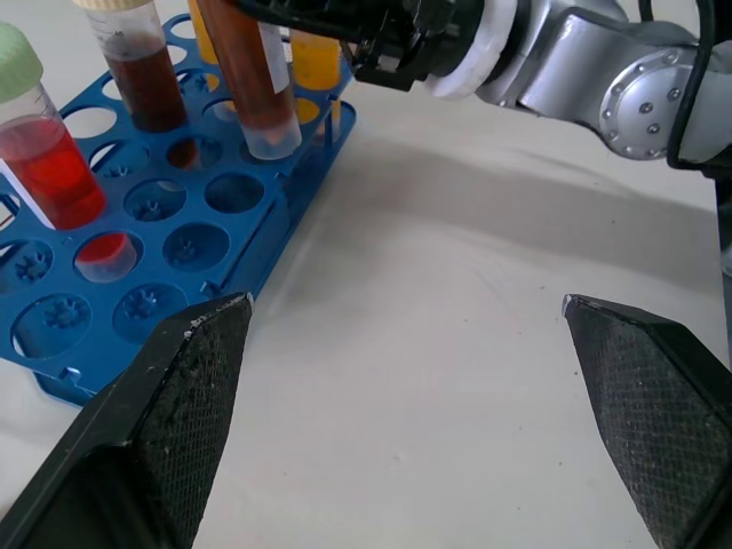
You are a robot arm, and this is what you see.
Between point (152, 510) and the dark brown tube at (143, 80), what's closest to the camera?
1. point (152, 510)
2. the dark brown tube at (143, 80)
1.
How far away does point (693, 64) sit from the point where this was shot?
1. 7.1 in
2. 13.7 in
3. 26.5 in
1.
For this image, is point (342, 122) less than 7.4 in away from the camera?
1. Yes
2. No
2.
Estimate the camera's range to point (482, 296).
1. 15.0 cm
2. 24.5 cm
2.
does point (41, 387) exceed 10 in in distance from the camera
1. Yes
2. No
2.
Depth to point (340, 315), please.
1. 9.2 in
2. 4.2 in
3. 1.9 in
1.
